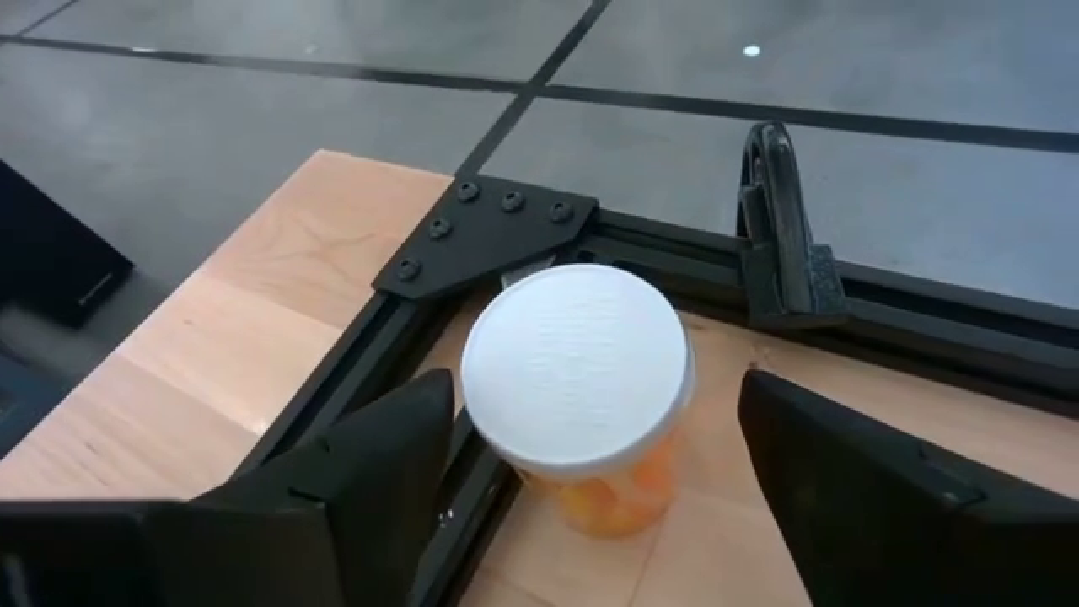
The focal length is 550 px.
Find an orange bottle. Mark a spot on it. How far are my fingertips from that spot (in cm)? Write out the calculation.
Where the fingertips would meet: pixel (595, 404), depth ≈ 11.0 cm
Orange bottle: pixel (580, 397), depth ≈ 10.3 cm
Ahead = object depth - fingertip depth = 10.3 - 11.0 = -0.7 cm
Right of the fingertips ≈ -0.3 cm
Down from the fingertips ≈ -0.2 cm
Distance = sqrt(ahead^2 + right^2 + down^2) = sqrt((-0.7)^2 + (-0.3)^2 + (-0.2)^2) = 0.8 cm
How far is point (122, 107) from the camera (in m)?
2.449
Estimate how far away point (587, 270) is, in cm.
12.0
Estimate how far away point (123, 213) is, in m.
1.907
